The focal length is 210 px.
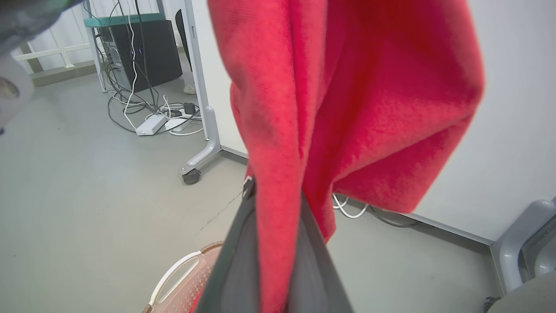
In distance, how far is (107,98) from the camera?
1492 millimetres

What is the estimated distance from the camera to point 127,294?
48.4cm

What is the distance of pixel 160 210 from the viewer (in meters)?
0.689

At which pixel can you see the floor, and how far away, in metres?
[86, 208], 0.690 metres

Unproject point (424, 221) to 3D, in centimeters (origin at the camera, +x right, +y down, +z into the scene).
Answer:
(41.3, 18.5, 58.2)

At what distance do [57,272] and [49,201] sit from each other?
0.337 metres

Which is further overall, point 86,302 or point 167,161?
point 167,161

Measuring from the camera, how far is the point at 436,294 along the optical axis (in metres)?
0.487

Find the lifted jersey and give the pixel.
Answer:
[369,108]

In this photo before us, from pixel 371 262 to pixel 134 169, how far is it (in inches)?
35.88

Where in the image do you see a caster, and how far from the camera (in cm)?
(190, 176), 77.0 cm

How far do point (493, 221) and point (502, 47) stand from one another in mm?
401

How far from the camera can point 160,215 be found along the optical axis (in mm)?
671

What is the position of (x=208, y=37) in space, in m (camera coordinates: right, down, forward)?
(-0.205, -0.357, 0.638)

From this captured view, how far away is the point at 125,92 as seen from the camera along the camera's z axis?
1.566 m

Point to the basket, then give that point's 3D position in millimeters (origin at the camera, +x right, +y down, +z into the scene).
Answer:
(209, 248), at (-135, 190, 426)

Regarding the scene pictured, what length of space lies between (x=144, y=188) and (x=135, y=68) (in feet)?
3.922

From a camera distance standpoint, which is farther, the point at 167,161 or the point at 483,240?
the point at 167,161

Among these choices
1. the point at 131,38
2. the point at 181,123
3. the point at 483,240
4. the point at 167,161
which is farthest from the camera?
the point at 131,38

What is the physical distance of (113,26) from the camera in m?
1.318

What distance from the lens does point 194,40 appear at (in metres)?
0.657
